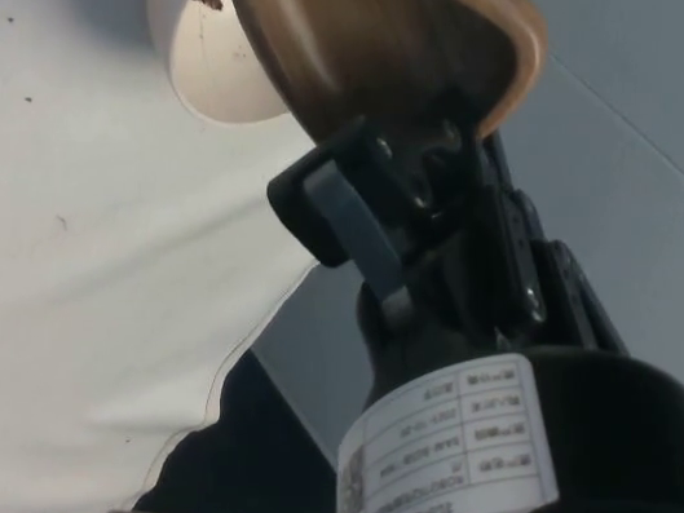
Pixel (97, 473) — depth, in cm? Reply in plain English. The camera is 73.4 cm from pixel (97, 473).
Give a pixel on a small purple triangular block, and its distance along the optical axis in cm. No small purple triangular block in view, so I can't say.
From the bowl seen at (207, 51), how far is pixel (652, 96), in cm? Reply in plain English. I'd say 59.0 cm.
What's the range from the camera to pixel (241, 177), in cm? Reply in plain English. Its depth is about 50.3 cm.
